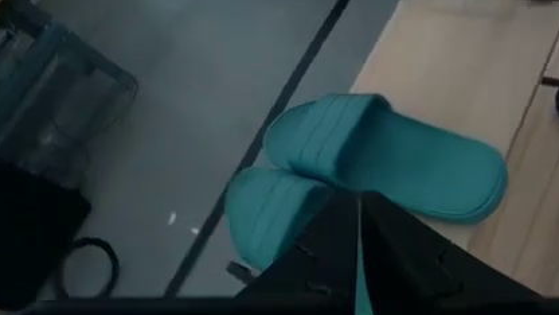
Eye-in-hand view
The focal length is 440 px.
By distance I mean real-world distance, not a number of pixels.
(1) The spot at pixel <11, 222> to the spot at pixel <36, 294>, how far?
Solution: about 37 cm
(2) The spot at pixel <104, 100> to the spot at pixel <31, 62>, how far?
Solution: about 48 cm
(3) The spot at pixel <276, 172> to the spot at pixel <449, 136>, how far?
Solution: about 18 cm
(4) Give me the depth of the spot at pixel <31, 62>.
Solution: about 228 cm
(5) Please tell me the depth of the spot at pixel <36, 294> as seen from the camera.
Solution: about 216 cm
(6) Depth reading at the spot at pixel <104, 100>?
Solution: about 271 cm
(7) quick check: the spot at pixel <276, 172> or the spot at pixel <165, 94> closer to cam?
Solution: the spot at pixel <276, 172>
